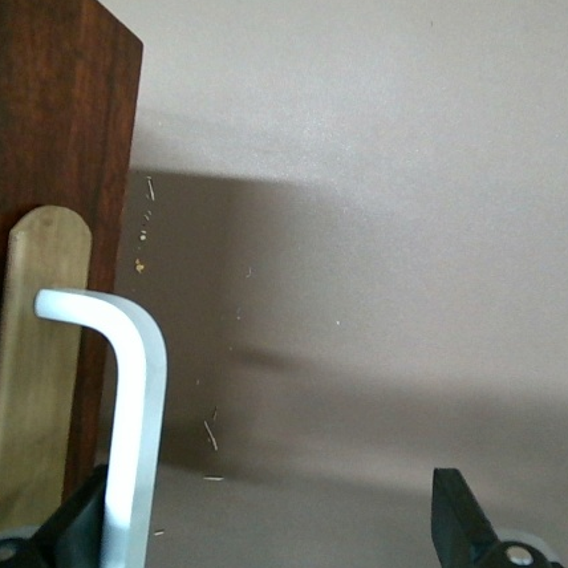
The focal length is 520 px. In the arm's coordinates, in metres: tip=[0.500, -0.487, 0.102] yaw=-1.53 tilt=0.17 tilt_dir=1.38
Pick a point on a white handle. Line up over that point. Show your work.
White handle: pixel (134, 337)
Where the gripper would land: (330, 389)
Offset right in the image: about -0.026 m
Offset up in the image: about 0.052 m
Image right, in the arm's axes = (cos(yaw), sin(yaw)) = (cos(-1.53), sin(-1.53)) = (0.041, -0.999)
Image up, in the arm's axes = (-sin(yaw), cos(yaw)) = (0.999, 0.041)
Move = offset right * image right + offset up * image up = -0.026 * (0.041, -0.999) + 0.052 * (0.999, 0.041) = (0.051, 0.028) m
Target = tip + move = (0.500, -0.487) + (0.051, 0.028) = (0.551, -0.459) m
Length of the move = sqrt(0.051^2 + 0.028^2) = 0.058 m
Lined up to begin with (within 0.02 m)? 0.058 >= 0.02, so no
